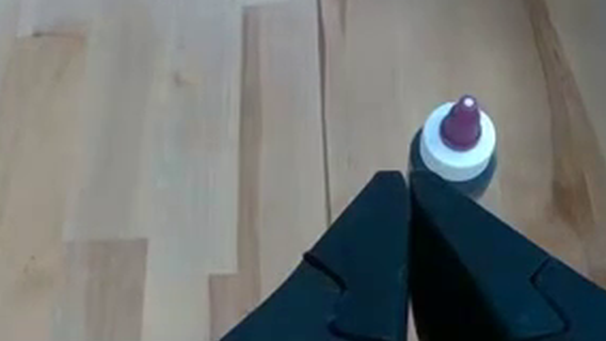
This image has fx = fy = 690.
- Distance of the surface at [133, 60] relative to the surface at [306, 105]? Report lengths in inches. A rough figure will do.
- roughly 4 in
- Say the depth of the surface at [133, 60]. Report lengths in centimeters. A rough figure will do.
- Approximately 39 cm.
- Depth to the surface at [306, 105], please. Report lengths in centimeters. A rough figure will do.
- It's roughly 37 cm from the lens.
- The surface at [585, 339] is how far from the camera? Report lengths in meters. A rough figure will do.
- The depth is 0.06 m.
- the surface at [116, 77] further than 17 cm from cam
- yes
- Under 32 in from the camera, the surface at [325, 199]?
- yes
